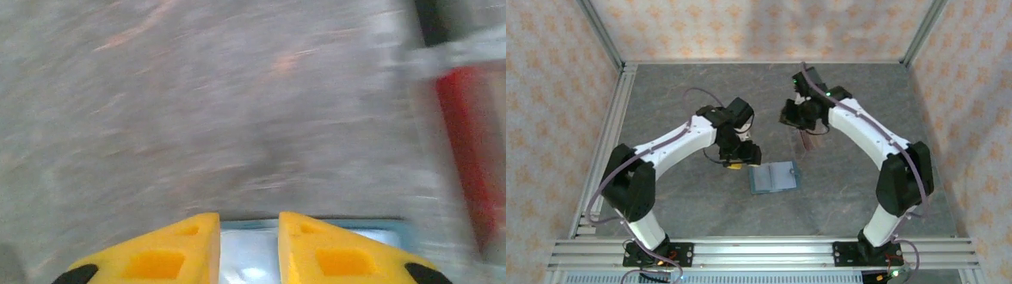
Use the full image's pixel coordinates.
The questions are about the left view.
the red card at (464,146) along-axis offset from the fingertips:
0.095 meters
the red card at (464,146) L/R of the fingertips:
right
